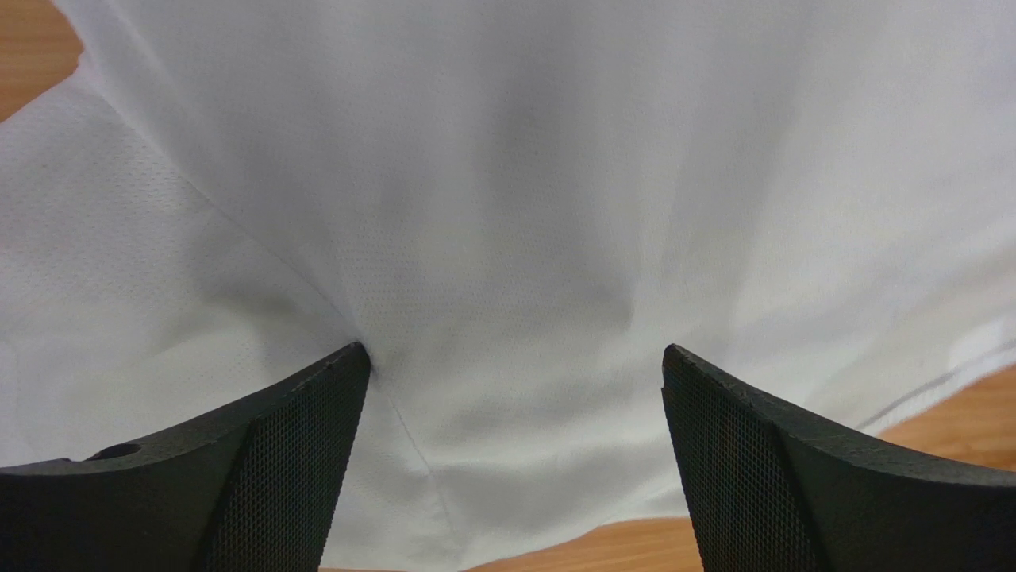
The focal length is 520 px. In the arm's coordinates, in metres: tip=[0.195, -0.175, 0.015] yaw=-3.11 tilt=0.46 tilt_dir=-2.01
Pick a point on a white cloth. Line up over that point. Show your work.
White cloth: at (513, 179)
Where the gripper would land: (504, 335)
Offset right in the image ≈ 0.003 m
Offset up in the image ≈ 0.049 m
Image right, in the arm's axes = (cos(yaw), sin(yaw)) = (cos(-3.11), sin(-3.11)) = (-1.000, -0.032)
Image up, in the arm's axes = (-sin(yaw), cos(yaw)) = (0.032, -1.000)
Move = offset right × image right + offset up × image up = 0.003 × (-1.000, -0.032) + 0.049 × (0.032, -1.000) = (-0.001, -0.049) m
Goal = tip + move = (0.195, -0.175) + (-0.001, -0.049) = (0.194, -0.224) m
Length of the move = √((-0.001)² + (-0.049)²) = 0.049 m
Lined up to begin with (within 0.02 m)? 0.049 ≥ 0.02, so no
